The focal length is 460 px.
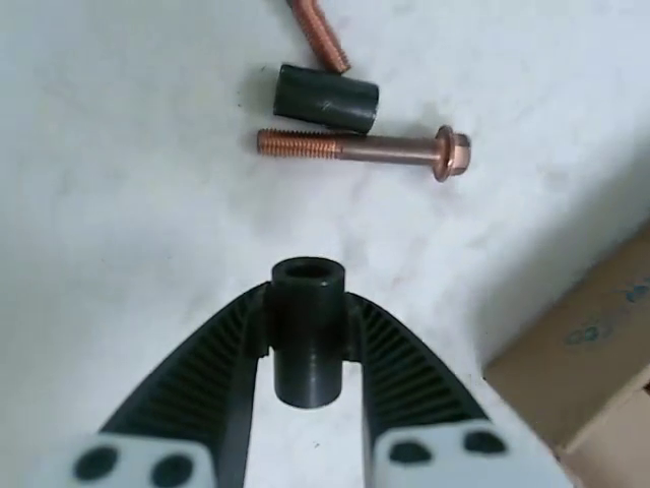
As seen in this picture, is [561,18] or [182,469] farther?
[561,18]

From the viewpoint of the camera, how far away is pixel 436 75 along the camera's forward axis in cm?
17.1

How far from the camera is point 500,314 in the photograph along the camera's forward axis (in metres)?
0.18

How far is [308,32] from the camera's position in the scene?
156 mm

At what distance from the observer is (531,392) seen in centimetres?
16.1

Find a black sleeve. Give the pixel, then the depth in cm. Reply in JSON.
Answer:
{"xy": [308, 347], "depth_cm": 11.9}

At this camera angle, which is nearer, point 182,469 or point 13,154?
point 182,469

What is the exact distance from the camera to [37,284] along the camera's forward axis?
0.16 meters

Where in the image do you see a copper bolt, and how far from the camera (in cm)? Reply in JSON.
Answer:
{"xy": [361, 148], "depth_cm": 15.7}

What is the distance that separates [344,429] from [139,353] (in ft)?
0.27

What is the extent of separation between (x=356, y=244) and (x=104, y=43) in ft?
0.37

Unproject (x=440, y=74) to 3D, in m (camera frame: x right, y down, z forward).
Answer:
(0.039, -0.063, 0.171)

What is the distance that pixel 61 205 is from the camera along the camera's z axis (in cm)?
16.1

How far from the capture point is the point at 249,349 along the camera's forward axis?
0.11 meters

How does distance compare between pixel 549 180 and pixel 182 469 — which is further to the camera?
pixel 549 180

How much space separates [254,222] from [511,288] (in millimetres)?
104

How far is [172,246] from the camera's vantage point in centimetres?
16.6

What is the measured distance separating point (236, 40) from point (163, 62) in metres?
0.03

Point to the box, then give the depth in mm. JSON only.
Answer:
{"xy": [588, 377], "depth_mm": 149}

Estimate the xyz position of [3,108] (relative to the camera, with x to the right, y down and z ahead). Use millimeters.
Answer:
(-113, -47, 156)
